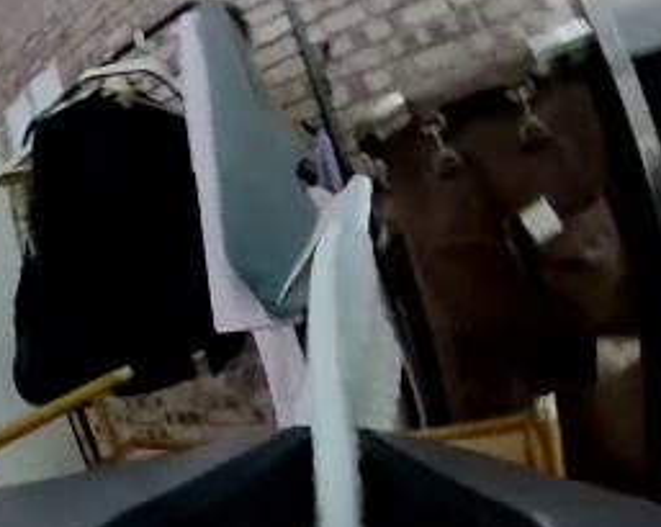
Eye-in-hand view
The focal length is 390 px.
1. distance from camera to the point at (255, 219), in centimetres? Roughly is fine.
Roughly 49 cm.
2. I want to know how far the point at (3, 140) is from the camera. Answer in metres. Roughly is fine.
Estimated at 1.43 m.
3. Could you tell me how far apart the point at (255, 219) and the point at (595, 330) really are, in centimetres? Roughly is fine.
My estimate is 43 cm.
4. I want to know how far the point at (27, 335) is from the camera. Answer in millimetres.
Roughly 989 mm.
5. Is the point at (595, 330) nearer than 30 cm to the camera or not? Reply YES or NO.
NO
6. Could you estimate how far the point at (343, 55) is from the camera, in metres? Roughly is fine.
The point at (343, 55) sits about 0.86 m away.
